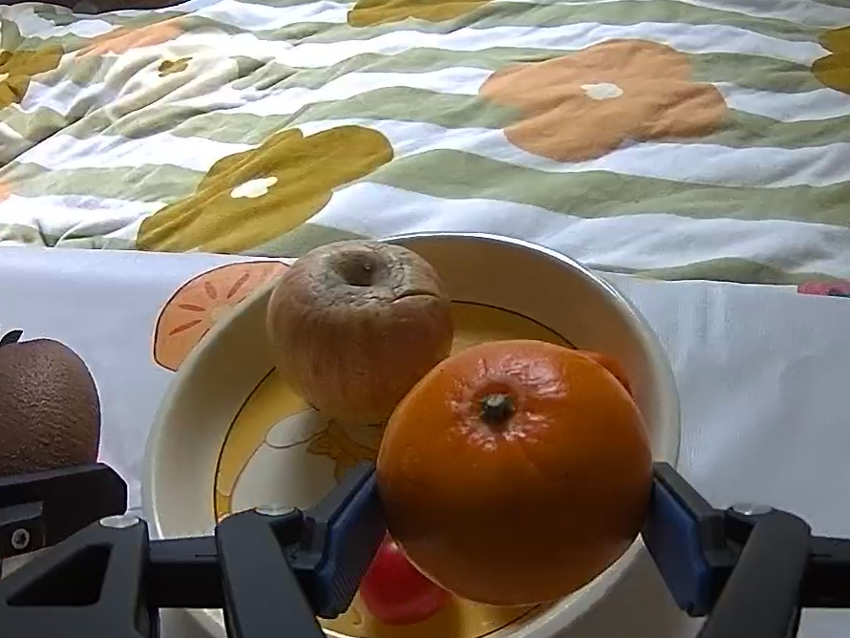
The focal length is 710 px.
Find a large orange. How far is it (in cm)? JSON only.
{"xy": [516, 459], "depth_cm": 11.5}
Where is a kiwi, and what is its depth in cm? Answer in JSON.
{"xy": [28, 412], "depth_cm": 15.3}
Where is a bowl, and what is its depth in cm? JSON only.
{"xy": [235, 442], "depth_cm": 28.1}
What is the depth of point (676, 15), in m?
0.92
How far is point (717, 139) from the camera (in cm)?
72.0
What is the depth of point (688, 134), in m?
0.73
